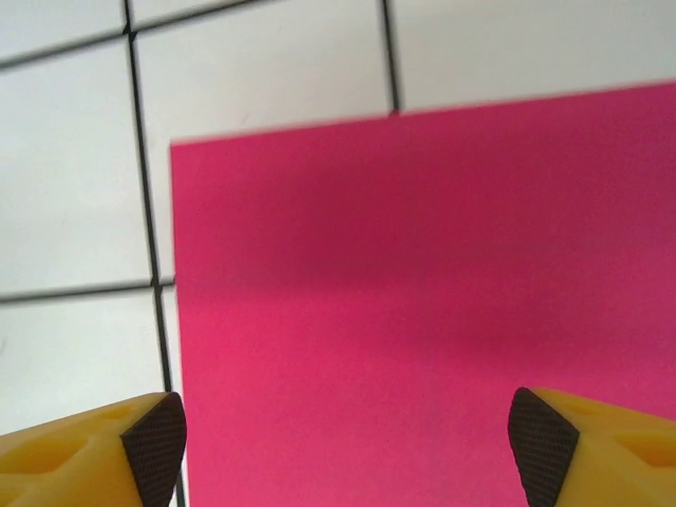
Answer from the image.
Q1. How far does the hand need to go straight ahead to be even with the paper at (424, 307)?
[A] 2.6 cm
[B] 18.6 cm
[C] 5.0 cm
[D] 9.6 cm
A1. C

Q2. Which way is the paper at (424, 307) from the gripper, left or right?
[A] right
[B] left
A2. A

